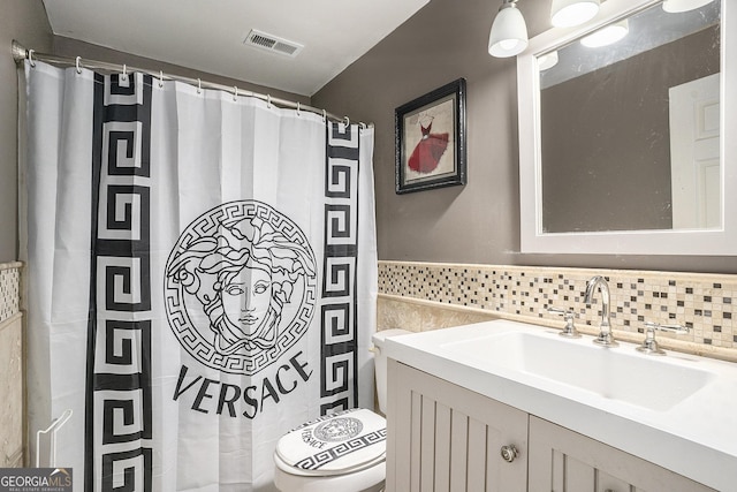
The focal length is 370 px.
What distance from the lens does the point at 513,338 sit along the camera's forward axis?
46.0 inches

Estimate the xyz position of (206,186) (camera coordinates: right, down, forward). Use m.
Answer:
(-0.69, -0.25, 1.58)

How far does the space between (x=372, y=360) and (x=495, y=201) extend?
3.55ft

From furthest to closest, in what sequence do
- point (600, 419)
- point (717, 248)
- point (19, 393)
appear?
point (19, 393) → point (717, 248) → point (600, 419)

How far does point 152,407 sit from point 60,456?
0.31 metres

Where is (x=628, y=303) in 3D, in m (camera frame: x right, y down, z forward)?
(0.74, 0.16, 1.05)

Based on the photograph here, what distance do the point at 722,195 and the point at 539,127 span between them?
1.82 ft

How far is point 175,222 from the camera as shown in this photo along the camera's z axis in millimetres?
1521

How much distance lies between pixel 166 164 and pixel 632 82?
65.3 inches

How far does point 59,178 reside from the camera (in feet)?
4.39

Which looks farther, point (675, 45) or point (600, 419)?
point (675, 45)

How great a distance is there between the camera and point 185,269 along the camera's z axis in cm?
154

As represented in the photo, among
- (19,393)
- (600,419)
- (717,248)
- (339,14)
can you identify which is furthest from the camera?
(339,14)

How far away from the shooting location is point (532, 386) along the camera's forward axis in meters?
0.71

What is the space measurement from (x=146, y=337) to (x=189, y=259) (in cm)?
34

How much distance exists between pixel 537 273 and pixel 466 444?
67cm

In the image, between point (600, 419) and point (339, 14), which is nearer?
point (600, 419)

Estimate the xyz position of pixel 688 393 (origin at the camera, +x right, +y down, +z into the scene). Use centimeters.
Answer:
(71, 33, 83)

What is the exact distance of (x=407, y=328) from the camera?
6.09 ft

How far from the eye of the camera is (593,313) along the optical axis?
1.12m

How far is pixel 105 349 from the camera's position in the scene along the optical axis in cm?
140

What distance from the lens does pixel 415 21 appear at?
183cm

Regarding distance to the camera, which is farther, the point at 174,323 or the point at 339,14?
the point at 339,14
